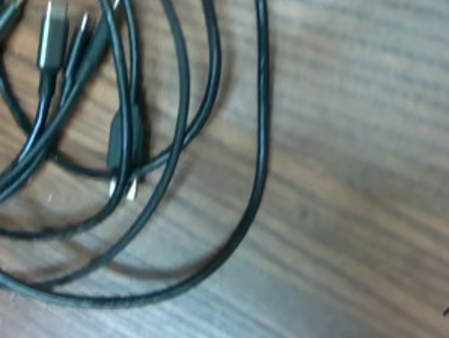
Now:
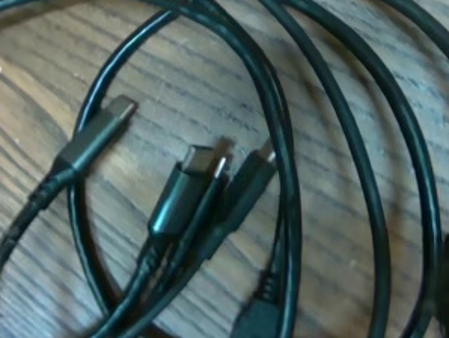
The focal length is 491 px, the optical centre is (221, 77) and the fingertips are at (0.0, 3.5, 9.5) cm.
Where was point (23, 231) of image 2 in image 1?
out of view
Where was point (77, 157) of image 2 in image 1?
out of view
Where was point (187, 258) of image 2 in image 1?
[71, 87]
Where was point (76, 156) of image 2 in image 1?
out of view
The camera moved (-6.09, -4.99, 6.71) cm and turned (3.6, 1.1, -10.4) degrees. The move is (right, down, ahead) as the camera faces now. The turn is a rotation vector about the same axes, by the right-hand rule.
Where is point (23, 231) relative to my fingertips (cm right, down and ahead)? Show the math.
In image 1: out of view, so can't triangulate
Depth ≈ 15.9 cm
Right of the camera = (x - centre x) × depth / focal length = (23 - 221) × 15.9 / 491 = -6.4 cm
Down from the camera = (y - centre y) × depth / focal length = (231 - 77) × 15.9 / 491 = 5.0 cm
Offset = (right, down, depth) - fingertips = (-6.4, 5.0, 15.9) - (0.0, 3.5, 9.5) = (-6.4, 1.5, 6.4) cm
Is that point where the fingertips would close? no
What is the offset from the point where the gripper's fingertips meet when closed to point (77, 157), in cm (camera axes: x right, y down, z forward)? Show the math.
In image 1: out of view, so can't triangulate
Depth ≈ 15.3 cm
Right of the camera = (x - centre x) × depth / focal length = (77 - 221) × 15.3 / 491 = -4.5 cm
Down from the camera = (y - centre y) × depth / focal length = (157 - 77) × 15.3 / 491 = 2.5 cm
Offset = (right, down, depth) - fingertips = (-4.5, 2.5, 15.3) - (0.0, 3.5, 9.5) = (-4.5, -1.0, 5.8) cm
Is that point where the fingertips would close? no
